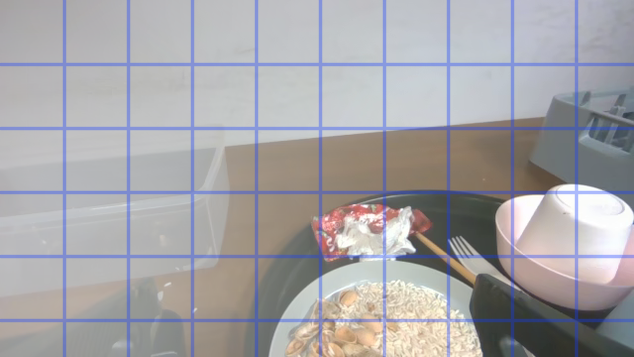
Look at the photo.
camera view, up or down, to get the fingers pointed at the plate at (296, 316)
down
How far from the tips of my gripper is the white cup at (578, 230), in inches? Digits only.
10.5
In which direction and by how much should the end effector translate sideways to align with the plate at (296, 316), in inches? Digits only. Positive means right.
-0.7
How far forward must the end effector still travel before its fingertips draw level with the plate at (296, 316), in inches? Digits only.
5.0
